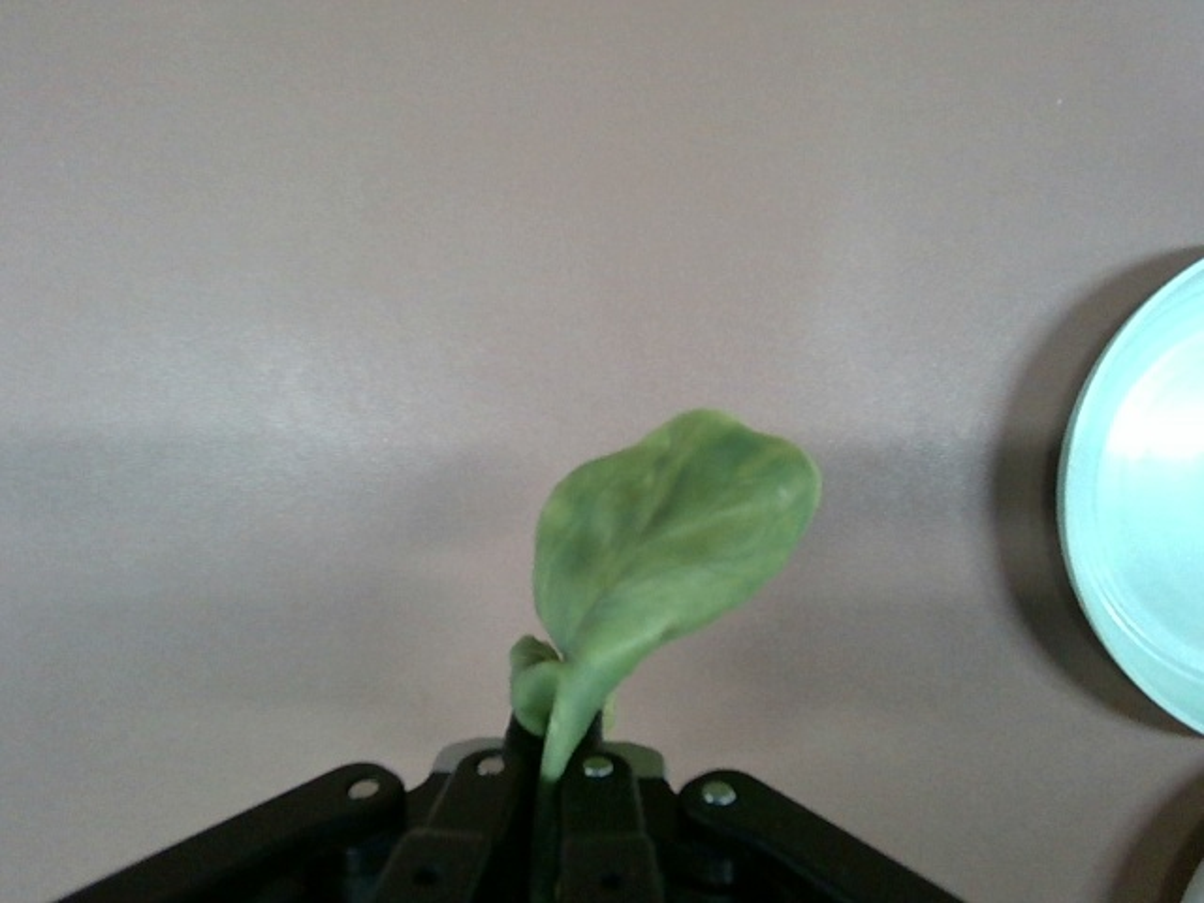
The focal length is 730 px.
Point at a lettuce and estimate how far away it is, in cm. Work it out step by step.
Pixel: (659, 544)
Edges: (510, 679), (764, 435)
Apparent size = sqrt((764 - 510)^2 + (679 - 435)^2) = 352 px
Real size ≈ 7.5 cm
Distance from the camera = focal length * real size / apparent size = 730 * 7.5 / 352 = 15.6 cm
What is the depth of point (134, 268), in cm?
28.1
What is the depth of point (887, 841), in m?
0.29
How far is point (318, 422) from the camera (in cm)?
28.3
